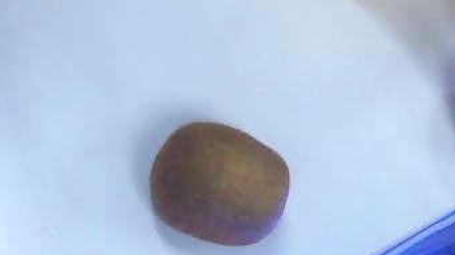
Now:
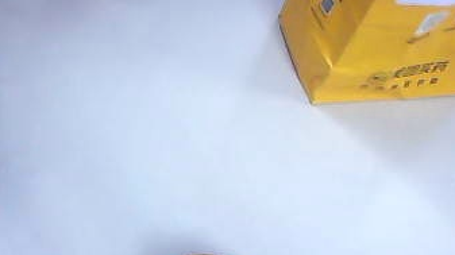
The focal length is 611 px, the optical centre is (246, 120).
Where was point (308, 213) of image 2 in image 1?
[319, 93]
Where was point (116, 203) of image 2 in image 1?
[120, 65]
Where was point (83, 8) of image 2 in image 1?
out of view
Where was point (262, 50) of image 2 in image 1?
out of view
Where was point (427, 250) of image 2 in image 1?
[437, 139]
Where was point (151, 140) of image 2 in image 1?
[159, 4]
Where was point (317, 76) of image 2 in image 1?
out of view
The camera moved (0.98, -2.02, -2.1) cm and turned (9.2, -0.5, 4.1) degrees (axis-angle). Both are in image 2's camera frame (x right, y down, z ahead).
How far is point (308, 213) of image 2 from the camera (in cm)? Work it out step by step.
Same point in image 1: (319, 93)
Lens distortion: small
With the camera's turn undone = (319, 93) rotated by (-9.2, 0.5, -4.1) degrees = (326, 186)
Parallax in y = 186 - 213 = -27 px
Pixels from centre = 186 - 120 = 66 px
Depth = (focal length * move down - pixels from centre * move ahead) / parallax = (611 * (-2.02) - 66 * (-2.1)) / (-27) = (-1234.22 - (-138.6)) / (-27) = -1095.62 / (-27) = 40.6 cm
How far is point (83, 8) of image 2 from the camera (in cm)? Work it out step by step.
Same point in image 1: out of view, so can't triangulate
Depth by eye ≈ 46.2 cm
